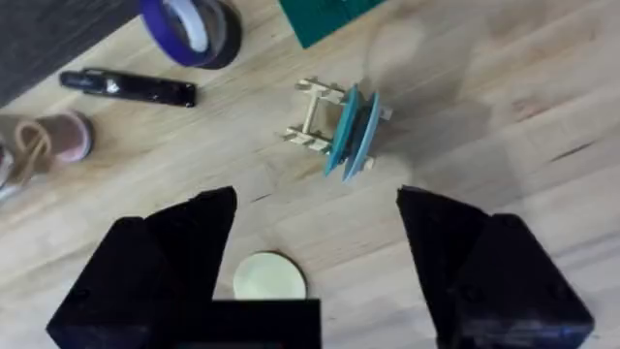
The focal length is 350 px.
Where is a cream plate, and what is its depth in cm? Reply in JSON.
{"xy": [269, 277], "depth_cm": 53.6}
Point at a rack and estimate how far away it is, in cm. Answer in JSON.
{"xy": [315, 115], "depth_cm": 48.3}
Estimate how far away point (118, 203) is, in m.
0.579
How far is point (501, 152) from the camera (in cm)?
44.2
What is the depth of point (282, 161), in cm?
50.6
